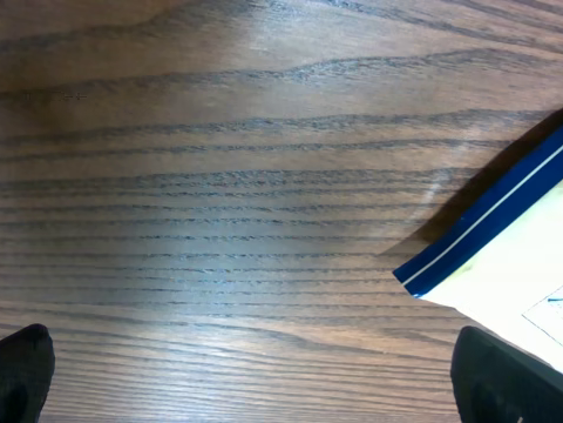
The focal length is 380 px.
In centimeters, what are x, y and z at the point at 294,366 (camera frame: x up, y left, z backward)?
(-7.3, -0.6, -18.2)

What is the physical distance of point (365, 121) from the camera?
0.130m

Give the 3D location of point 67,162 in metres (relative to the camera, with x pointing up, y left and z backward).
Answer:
(0.016, 0.071, -0.120)

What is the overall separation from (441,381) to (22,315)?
20.1 centimetres

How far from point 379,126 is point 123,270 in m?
0.107

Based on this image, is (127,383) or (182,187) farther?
(127,383)

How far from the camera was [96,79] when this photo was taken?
0.109 meters

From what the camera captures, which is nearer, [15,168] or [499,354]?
[499,354]

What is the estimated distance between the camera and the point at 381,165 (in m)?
0.138

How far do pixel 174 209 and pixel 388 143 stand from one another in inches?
3.09

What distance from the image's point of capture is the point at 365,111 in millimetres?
128

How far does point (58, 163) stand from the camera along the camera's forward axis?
0.391 feet

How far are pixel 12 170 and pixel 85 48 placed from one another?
0.048m

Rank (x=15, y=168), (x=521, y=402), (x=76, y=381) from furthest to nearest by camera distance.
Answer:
(x=76, y=381) → (x=15, y=168) → (x=521, y=402)

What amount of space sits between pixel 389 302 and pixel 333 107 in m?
0.092

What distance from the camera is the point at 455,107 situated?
132 mm

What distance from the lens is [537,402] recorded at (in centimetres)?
7.1

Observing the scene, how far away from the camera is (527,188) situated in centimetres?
13.5

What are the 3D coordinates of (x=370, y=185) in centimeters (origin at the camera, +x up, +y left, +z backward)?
(1.0, -3.2, -14.1)

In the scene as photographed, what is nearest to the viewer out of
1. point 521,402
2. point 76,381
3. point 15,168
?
point 521,402

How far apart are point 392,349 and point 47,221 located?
16.0 centimetres

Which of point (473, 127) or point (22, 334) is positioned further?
point (473, 127)

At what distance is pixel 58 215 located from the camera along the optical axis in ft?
0.419
